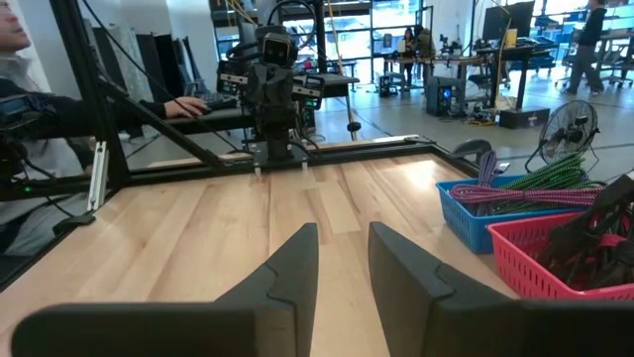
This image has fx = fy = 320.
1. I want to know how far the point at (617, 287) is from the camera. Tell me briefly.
Depth: 257 millimetres.
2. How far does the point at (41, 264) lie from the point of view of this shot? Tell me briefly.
452 millimetres.
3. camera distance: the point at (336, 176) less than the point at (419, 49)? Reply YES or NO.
YES
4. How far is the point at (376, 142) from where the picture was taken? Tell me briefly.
Somewhere near 846 millimetres.
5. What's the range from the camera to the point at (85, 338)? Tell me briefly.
Roughly 35 millimetres from the viewpoint.
